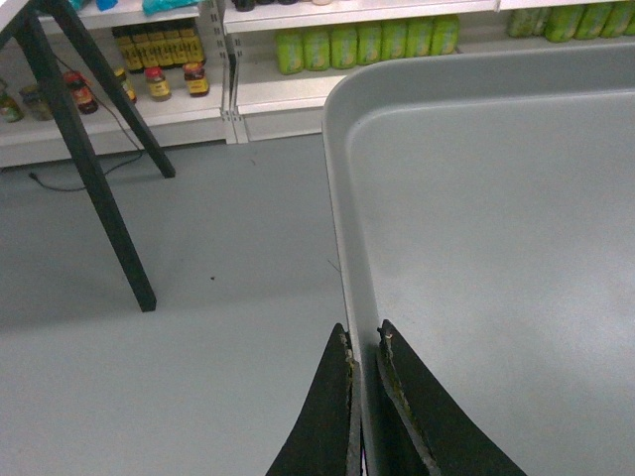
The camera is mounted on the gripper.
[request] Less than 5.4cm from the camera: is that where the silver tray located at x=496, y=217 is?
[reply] No.
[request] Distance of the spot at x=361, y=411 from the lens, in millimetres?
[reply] 81mm.
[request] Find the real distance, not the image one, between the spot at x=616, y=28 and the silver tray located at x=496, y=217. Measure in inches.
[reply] 77.5in.
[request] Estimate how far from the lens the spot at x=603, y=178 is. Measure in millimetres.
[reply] 136mm.
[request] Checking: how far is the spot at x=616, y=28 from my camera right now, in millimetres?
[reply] 1545mm.
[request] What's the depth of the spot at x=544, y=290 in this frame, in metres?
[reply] 0.114m.
